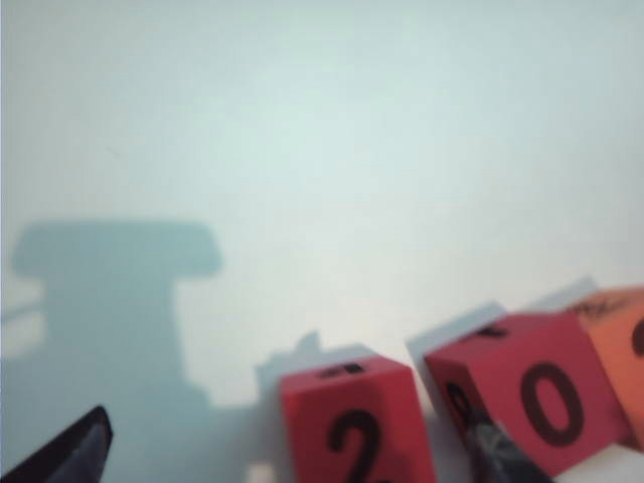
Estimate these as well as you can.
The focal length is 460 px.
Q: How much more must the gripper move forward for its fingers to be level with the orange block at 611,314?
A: 8.4cm
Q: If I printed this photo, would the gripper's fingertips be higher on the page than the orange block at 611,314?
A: no
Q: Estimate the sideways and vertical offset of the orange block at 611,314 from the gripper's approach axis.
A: right by 12.1cm, then down by 3.6cm
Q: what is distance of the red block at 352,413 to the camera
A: 16.3cm
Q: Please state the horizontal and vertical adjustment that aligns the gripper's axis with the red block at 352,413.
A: right by 1.7cm, then down by 5.3cm
